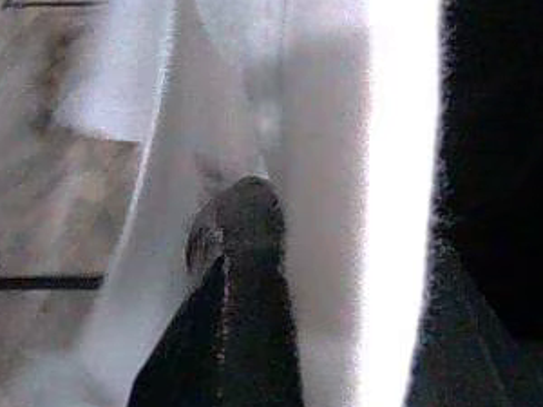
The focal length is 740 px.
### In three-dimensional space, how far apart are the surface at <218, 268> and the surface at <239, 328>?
0.9 cm

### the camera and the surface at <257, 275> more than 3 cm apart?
yes

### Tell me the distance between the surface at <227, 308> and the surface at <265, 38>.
2.6 cm

